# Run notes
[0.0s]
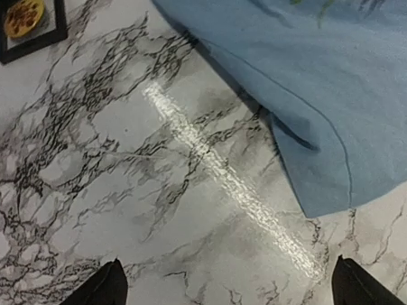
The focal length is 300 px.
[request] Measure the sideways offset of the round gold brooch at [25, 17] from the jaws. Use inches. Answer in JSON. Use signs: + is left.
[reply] {"left_in": 6.8}
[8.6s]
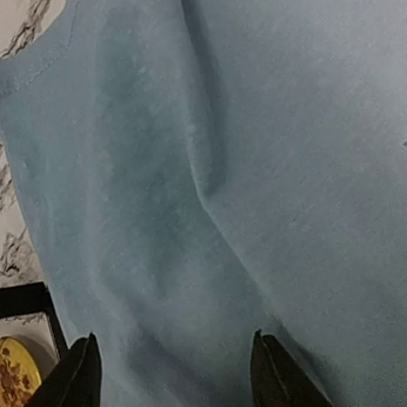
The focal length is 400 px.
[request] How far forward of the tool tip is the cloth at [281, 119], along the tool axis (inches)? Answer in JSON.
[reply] {"value_in": 1.7}
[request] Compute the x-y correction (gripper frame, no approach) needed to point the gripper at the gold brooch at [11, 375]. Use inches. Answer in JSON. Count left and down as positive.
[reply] {"left_in": 2.8, "down_in": 2.4}
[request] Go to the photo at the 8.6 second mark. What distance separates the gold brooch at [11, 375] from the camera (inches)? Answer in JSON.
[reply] {"value_in": 5.6}
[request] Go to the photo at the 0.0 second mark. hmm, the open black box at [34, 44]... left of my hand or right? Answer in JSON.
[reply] {"value": "left"}
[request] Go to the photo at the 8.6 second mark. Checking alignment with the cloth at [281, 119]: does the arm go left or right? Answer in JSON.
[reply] {"value": "right"}
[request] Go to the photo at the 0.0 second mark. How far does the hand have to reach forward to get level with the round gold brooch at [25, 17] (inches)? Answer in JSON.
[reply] {"value_in": 6.5}
